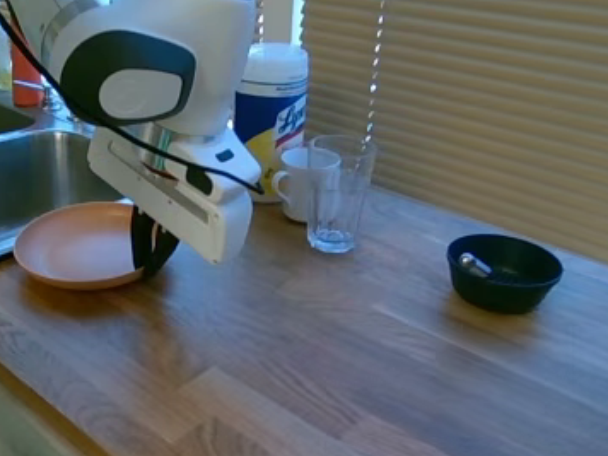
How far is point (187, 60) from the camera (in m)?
0.530
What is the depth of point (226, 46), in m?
0.547
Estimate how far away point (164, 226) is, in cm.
70.2
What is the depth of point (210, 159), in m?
0.611
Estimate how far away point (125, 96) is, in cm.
52.2
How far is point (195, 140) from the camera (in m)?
0.604
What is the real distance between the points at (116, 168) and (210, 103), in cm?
15.8
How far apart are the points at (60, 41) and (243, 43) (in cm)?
14.8
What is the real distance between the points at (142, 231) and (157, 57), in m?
0.246
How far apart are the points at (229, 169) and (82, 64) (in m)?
0.170
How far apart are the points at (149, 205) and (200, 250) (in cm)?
7.4
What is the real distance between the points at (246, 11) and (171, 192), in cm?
19.1
